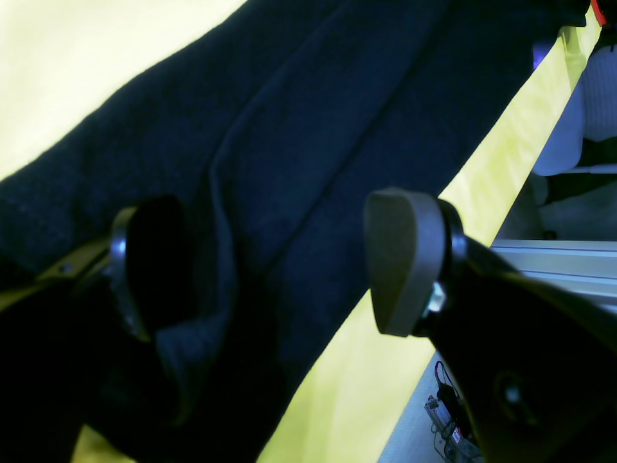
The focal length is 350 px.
- Given 10 centimetres, is the aluminium rail at <602, 271> nearer the camera than that?
A) No
B) Yes
- A)
- Given 26 centimetres, is the black fabric at <313, 129> nearer the camera than that?
A) No
B) Yes
- B)
- Given 24 centimetres, is the surface at <86, 152> nearer the camera than that?
A) Yes
B) No
- A)
- Given 20 centimetres, is the surface at <115, 90> nearer the camera than that?
A) No
B) Yes
- B)
